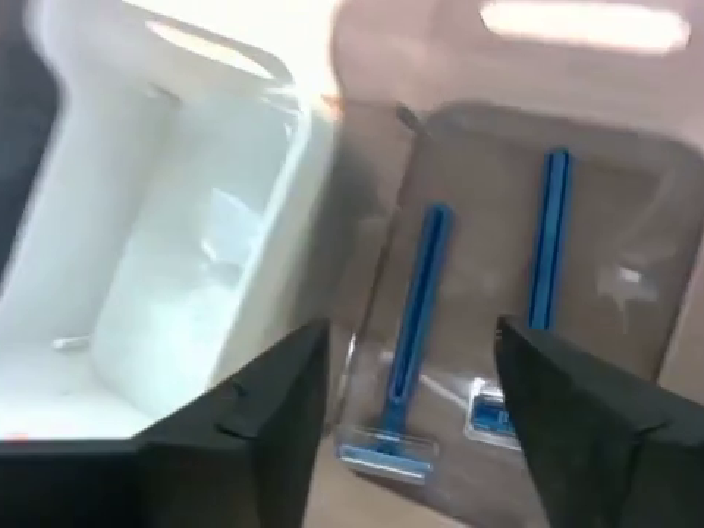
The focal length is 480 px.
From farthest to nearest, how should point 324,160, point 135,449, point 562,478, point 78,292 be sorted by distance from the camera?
point 78,292
point 324,160
point 562,478
point 135,449

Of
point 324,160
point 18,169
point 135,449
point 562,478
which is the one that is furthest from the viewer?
point 18,169

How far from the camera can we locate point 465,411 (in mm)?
200

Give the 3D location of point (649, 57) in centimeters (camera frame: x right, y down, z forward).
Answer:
(11.4, -7.9, 17.6)

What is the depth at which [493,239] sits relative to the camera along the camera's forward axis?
0.199 meters

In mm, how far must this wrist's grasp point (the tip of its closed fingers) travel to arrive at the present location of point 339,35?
99

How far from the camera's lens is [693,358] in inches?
6.65

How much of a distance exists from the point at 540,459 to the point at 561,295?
0.109m

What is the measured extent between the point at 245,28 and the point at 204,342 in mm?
158

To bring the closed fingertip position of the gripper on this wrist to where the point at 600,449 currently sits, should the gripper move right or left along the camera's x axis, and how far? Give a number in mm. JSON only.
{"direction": "right", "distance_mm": 22}

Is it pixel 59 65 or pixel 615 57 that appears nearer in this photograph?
pixel 615 57

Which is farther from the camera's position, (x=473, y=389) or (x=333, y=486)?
(x=333, y=486)

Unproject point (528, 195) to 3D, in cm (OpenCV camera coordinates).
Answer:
(7.3, -2.8, 19.4)

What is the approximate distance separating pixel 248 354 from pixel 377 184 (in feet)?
0.300

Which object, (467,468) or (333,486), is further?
(333,486)

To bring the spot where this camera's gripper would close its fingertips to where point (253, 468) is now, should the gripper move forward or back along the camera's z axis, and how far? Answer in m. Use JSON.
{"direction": "back", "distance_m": 0.049}

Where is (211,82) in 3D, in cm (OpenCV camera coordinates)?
(-6.9, -9.0, 24.1)

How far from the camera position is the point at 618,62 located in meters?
0.180

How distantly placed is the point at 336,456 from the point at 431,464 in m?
0.047

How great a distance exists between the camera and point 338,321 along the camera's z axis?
0.224m

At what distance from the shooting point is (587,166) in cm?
18.5

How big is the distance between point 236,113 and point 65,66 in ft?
0.246

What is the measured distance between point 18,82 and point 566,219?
24.0cm

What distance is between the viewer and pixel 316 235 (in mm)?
178

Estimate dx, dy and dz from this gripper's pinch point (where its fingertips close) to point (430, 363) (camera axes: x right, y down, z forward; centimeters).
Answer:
(1.8, 2.5, 9.8)

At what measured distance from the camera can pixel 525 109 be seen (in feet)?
0.640

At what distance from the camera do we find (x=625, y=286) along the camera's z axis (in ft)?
0.587
